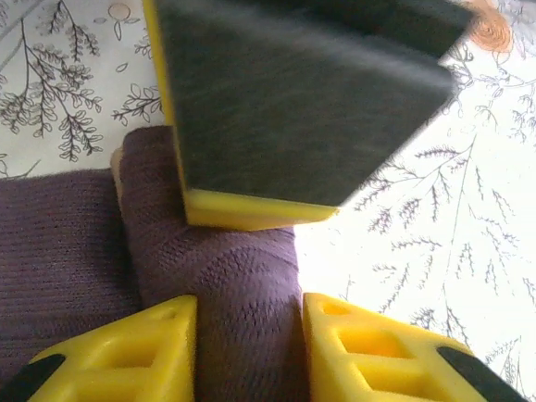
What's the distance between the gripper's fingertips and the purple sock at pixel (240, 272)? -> ~1.3 cm
